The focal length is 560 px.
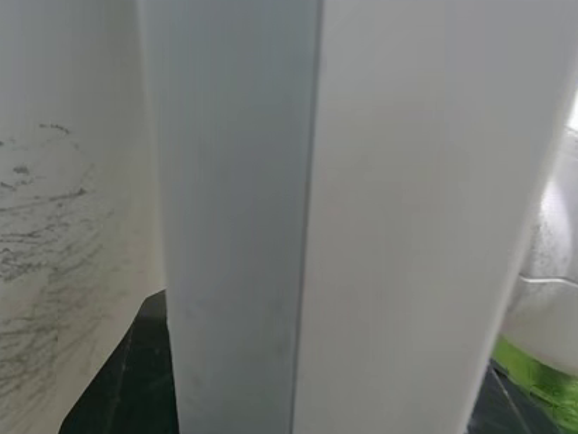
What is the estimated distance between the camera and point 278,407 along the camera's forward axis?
0.053 meters

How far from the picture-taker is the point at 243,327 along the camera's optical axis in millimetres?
51

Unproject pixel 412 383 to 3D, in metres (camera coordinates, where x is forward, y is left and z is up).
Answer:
(0.054, -0.012, -0.016)

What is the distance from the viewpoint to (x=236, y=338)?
0.052 m

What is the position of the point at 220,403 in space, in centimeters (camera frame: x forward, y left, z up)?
(5.5, 0.7, -1.9)

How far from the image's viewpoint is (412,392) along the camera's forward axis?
2.14 inches

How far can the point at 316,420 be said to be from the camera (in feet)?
0.174

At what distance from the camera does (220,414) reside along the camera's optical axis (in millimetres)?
55

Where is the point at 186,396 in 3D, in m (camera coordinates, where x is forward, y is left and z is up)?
(0.056, 0.011, -0.018)

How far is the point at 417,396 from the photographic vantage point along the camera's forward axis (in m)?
0.055

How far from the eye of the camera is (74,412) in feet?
0.198

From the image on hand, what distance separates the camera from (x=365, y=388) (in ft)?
0.174
